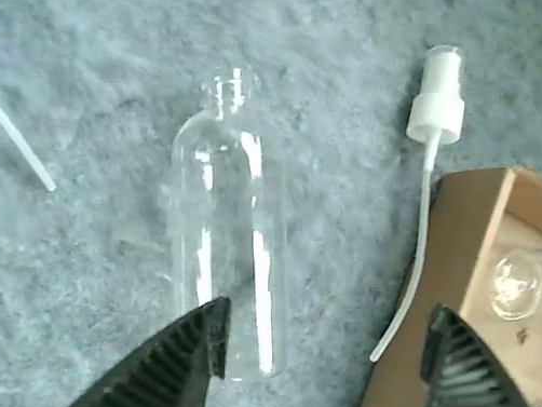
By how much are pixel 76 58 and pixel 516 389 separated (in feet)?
0.56

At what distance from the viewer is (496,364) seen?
0.10m

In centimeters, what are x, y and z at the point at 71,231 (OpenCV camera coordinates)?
(-7.3, 1.0, 17.8)

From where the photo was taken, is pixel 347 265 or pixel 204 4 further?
pixel 347 265

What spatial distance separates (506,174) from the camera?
200mm

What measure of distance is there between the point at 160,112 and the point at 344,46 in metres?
0.09

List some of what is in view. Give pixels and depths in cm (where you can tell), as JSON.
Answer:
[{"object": "uncapped clear plastic bottle", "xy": [228, 234]}, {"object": "grey carpet", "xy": [44, 288], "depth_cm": 17.4}]

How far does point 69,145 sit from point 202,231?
0.06m

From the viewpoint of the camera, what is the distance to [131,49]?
0.610 ft

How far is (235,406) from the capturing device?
200 millimetres

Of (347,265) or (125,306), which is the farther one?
(347,265)

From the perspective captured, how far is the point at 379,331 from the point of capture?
0.740 feet

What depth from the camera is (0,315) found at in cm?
16.9

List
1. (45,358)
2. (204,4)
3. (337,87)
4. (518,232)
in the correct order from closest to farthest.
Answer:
(45,358) → (204,4) → (337,87) → (518,232)

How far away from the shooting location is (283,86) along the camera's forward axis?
0.683 ft

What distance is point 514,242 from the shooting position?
25.5 centimetres

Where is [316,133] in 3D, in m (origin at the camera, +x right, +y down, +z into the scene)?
(0.020, -0.031, 0.213)
